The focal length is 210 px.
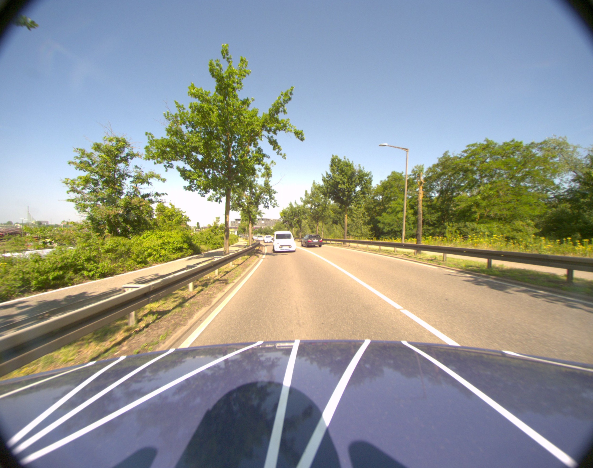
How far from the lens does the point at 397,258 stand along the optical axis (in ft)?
37.8

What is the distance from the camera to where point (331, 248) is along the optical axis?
21.0m

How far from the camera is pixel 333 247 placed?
74.3 ft

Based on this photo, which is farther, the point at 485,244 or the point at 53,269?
the point at 485,244

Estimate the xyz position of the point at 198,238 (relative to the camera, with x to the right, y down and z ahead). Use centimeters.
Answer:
(-793, 20, 1670)

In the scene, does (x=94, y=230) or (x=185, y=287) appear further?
(x=94, y=230)

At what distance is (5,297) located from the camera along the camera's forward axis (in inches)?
179

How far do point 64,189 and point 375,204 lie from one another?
40357mm

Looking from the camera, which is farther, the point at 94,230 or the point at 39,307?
the point at 94,230

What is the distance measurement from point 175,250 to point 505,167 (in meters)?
31.8

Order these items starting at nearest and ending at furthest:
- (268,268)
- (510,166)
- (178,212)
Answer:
(268,268) → (178,212) → (510,166)

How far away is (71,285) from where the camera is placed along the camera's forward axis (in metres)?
5.76

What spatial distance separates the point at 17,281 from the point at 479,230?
28.6 metres

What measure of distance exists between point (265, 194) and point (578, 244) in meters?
24.4

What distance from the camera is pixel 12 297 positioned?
15.2ft

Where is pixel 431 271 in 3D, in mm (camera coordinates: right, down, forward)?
(5250, 1374, 8152)

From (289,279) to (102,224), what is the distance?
10292 mm

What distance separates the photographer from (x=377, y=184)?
4539 centimetres

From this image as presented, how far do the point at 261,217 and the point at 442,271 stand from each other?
55.2 feet

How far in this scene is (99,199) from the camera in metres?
10.9

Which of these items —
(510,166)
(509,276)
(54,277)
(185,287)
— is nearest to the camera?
(185,287)

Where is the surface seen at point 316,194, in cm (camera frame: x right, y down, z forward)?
(303, -686, 3444)

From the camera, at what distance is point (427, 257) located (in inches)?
450
